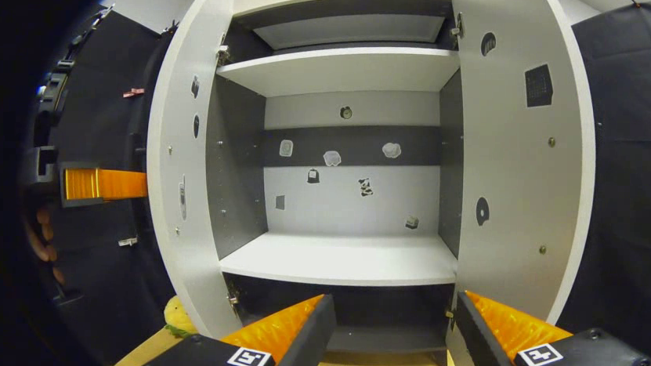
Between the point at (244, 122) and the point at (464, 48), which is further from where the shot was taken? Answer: For the point at (464, 48) versus the point at (244, 122), the deeper object is the point at (244, 122).
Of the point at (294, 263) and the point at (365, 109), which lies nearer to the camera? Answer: In this photo, of the point at (294, 263) and the point at (365, 109), the one closer to the camera is the point at (294, 263).
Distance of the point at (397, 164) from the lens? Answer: The distance from the camera to the point at (397, 164) is 0.631 m.
